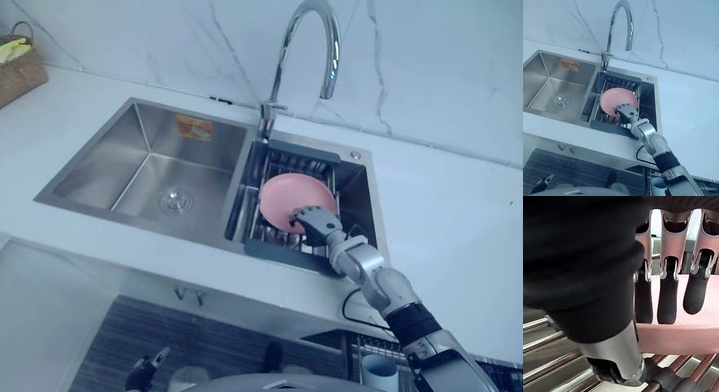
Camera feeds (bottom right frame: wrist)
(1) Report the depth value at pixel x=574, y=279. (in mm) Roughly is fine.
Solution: 50 mm
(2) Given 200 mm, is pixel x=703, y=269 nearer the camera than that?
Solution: Yep
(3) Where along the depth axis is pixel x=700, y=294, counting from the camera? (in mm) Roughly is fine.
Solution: 125 mm
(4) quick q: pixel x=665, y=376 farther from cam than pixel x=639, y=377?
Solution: Yep
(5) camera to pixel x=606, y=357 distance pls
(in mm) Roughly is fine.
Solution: 70 mm
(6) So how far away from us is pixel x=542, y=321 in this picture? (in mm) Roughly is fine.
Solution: 206 mm
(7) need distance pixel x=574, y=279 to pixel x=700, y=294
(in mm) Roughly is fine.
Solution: 100 mm
